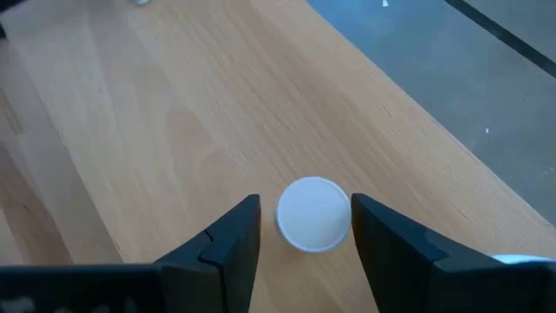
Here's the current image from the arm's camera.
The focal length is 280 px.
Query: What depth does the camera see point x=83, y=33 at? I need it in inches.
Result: 8.3 inches
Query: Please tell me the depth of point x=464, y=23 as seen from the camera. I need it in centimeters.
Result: 142.0 centimeters
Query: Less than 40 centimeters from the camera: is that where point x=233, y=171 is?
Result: yes
